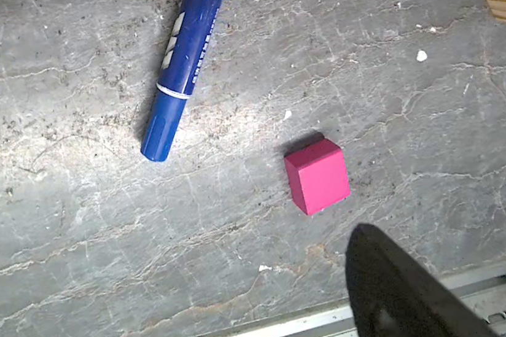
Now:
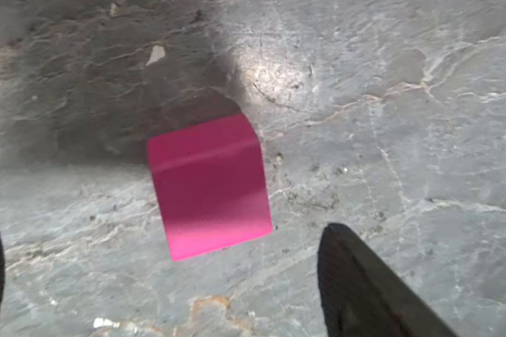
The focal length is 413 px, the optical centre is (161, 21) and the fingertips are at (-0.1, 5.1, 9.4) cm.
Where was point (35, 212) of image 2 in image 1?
[233, 204]
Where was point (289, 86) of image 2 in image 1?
[344, 122]
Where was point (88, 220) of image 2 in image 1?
[257, 205]
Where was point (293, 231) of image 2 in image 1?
[353, 199]
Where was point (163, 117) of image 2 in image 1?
[291, 145]
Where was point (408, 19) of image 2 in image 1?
[391, 84]
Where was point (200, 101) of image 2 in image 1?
[307, 135]
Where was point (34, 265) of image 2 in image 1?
[231, 235]
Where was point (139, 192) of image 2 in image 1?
[281, 187]
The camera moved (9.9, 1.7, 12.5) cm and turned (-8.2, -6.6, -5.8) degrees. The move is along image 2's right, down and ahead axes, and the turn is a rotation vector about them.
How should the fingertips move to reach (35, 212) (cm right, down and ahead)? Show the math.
In image 1: (233, 204)
Lens distortion: small
Without the rotation = (233, 204) rotated by (8.2, 6.6, 5.8) degrees = (262, 149)
Disparity in x = 262 - 35 = 227 px
Pixels from centre = 262 - 161 = 101 px
Depth = (focal length · move right - pixels from centre · move ahead) / disparity = (413 · 9.9 - 101 · 12.5) / 227 = (4088.7 - 1262.5) / 227 = 2826.2 / 227 = 12.5 cm
Right of the camera ≈ -3.8 cm
Down from the camera ≈ 5.4 cm
From the fingertips = (right, down, depth) - fingertips = (-3.8, 5.4, 12.5) - (-0.1, 5.1, 9.4) = (-3.7, 0.3, 3.1) cm
Between the fingers? no
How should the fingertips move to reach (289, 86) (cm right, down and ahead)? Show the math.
In image 1: (344, 122)
Lens distortion: small
Without the rotation = (344, 122) rotated by (8.2, 6.6, 5.8) degrees = (389, 86)
Disparity in x = 389 - 289 = 100 px
Pixels from centre = 389 - 161 = 228 px
Depth = (focal length · move right - pixels from centre · move ahead) / disparity = (413 · 9.9 - 228 · 12.5) / 100 = (4088.7 - 2850) / 100 = 1238.7 / 100 = 12.4 cm
Right of the camera ≈ 3.8 cm
Down from the camera ≈ 1.8 cm
From the fingertips = (right, down, depth) - fingertips = (3.8, 1.8, 12.4) - (-0.1, 5.1, 9.4) = (3.9, -3.3, 3.0) cm
Between the fingers? no
